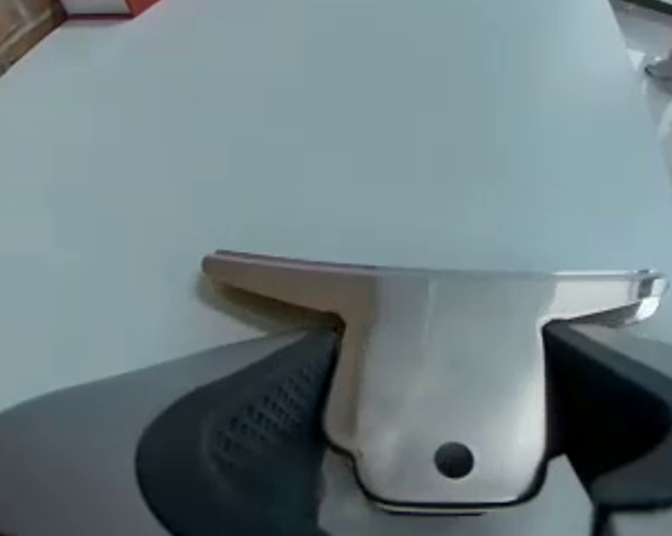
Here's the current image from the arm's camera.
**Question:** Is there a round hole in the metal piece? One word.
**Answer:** Yes

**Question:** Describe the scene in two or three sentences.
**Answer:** A shiny metal T-shaped piece sits between dark grey and black parts in the foreground, over a pale, mostly bare tabletop. Part of a red and white object shows at the top left, next to something brown. Some of the floor is visible at the top right.

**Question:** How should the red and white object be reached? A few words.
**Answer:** Move forward and to the left

**Question:** Does the gap between the lens and pixel column 311, row 398 exceed 8 inches? Write 1 for yes and 0 for no.
**Answer:** 0

**Question:** Of the table at column 402, row 34 and pixel column 476, row 407, is the latter farther from the camera? Write 1 for yes and 0 for no.
**Answer:** 0

